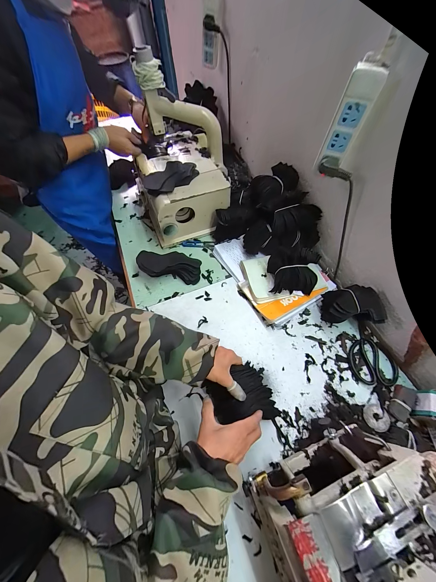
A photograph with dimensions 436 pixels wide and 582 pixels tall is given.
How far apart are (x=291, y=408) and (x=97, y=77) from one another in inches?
43.41

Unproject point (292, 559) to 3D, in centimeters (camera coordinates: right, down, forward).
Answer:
(9.2, 33.0, 25.4)

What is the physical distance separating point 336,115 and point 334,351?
0.48 m

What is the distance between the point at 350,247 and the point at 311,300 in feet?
0.53

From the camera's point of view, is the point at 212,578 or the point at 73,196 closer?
the point at 212,578

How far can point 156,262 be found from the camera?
56.9cm

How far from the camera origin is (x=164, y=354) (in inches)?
13.27

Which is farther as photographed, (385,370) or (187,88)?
(187,88)

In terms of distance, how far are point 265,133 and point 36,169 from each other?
0.75 m

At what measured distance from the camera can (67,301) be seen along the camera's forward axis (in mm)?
254

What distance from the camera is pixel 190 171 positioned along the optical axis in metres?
0.60

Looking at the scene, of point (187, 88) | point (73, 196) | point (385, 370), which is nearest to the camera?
point (385, 370)

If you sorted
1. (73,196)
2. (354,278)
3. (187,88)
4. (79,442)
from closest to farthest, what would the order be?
(79,442), (354,278), (73,196), (187,88)

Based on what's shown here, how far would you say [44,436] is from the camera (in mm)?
162

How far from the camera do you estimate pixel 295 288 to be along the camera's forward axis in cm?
54.4

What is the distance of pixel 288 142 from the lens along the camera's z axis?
2.698 feet

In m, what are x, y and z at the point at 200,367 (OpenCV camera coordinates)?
(-0.030, 0.130, 0.351)

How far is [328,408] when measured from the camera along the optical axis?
17.23 inches

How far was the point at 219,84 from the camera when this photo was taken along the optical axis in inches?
31.44

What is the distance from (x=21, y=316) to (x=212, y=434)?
0.963 feet

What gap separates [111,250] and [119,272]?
0.275 feet

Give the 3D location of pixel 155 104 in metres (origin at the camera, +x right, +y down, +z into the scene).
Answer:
(-0.175, -0.518, 0.574)

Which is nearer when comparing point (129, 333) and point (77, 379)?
point (77, 379)
